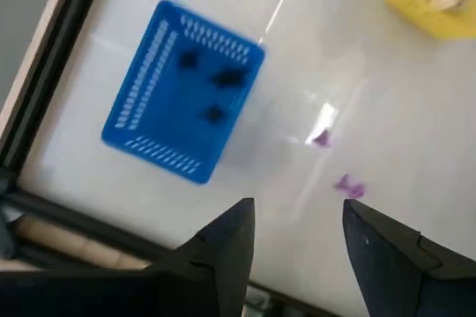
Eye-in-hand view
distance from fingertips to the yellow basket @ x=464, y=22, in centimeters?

Estimated at 35.2 centimeters.

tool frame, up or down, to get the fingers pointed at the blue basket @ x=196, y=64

In the tool frame, pointing straight at the blue basket @ x=196, y=64 requires the gripper to move up.

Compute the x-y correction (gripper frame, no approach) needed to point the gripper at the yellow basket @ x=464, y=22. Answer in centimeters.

You'd move 20.9 centimeters to the right and 9.5 centimeters up.

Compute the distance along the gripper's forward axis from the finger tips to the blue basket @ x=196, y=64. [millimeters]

248 millimeters or so.

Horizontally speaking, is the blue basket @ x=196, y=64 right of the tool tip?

nope

